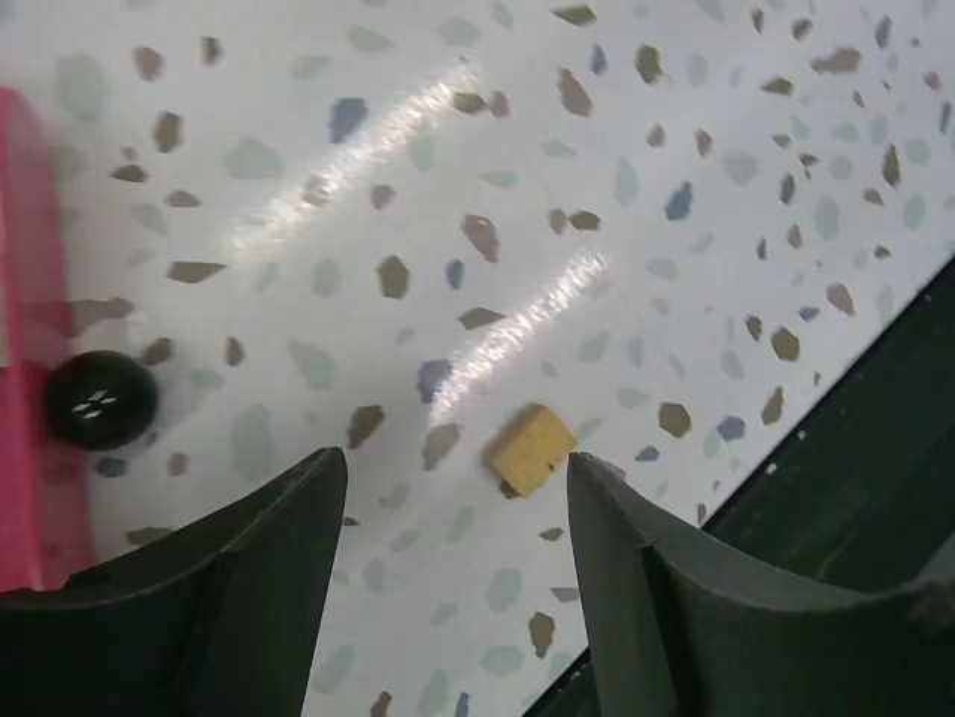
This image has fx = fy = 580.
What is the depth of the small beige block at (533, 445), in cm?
22.9
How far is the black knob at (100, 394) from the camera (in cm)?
17.3
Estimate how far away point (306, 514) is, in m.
0.11
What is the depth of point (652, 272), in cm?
25.7
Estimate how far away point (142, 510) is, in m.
0.20
